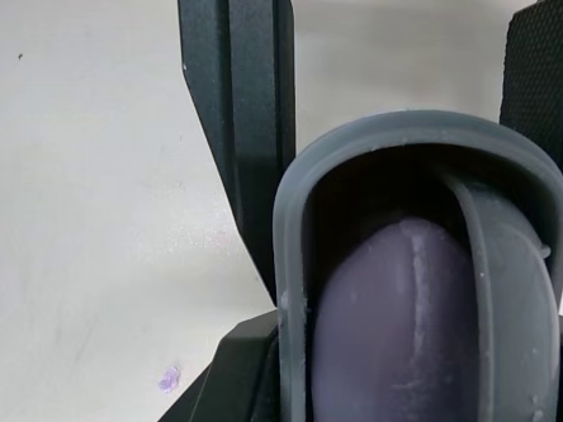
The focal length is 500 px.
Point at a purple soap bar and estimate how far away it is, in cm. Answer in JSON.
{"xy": [394, 346], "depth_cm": 5.7}
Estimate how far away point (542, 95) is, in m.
0.08
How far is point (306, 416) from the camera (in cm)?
6.9
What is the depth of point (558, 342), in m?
0.06
